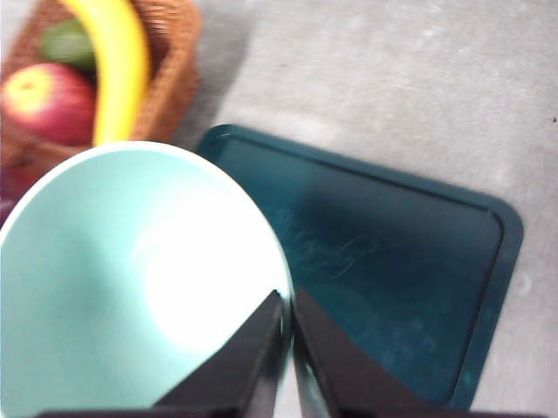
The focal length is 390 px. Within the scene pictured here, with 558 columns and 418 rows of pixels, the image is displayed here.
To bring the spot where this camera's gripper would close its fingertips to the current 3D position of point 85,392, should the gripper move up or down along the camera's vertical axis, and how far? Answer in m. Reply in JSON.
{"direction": "down", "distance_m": 0.043}

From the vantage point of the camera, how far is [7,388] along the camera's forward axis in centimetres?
13.9

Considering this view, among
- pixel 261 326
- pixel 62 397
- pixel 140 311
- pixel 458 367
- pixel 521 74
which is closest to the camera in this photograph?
pixel 261 326

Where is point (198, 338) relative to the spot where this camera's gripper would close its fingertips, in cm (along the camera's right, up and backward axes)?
(-4.0, -2.9, -5.4)

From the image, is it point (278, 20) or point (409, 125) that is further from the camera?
point (278, 20)

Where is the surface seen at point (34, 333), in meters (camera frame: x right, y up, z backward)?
(-0.100, -0.050, -0.156)

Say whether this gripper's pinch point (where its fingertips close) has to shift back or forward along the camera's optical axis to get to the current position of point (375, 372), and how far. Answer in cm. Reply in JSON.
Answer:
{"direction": "back", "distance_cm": 4.7}

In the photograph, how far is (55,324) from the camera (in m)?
0.163

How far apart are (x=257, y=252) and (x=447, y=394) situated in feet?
0.581

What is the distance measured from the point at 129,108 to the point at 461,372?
0.317 metres

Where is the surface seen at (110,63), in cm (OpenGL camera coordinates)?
(-14.8, 12.2, -33.2)

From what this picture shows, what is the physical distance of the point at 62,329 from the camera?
165mm

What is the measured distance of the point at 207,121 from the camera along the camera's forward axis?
14.69 inches

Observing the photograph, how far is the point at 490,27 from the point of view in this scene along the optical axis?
1.072 feet

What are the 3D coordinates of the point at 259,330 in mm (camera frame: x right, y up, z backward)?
(-6, -29, -94)

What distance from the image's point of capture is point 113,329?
177mm

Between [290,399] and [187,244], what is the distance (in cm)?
16.6

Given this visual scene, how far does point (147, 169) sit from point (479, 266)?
8.99 inches

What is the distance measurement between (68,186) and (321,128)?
0.227 m

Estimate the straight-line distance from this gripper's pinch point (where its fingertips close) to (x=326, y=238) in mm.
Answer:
186

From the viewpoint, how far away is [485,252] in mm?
273

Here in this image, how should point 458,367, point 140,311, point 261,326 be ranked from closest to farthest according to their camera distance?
point 261,326 < point 140,311 < point 458,367

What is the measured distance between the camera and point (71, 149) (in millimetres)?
390

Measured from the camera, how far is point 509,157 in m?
0.292

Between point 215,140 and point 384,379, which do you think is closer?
point 384,379

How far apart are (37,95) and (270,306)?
328 millimetres

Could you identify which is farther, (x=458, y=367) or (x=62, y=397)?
(x=458, y=367)
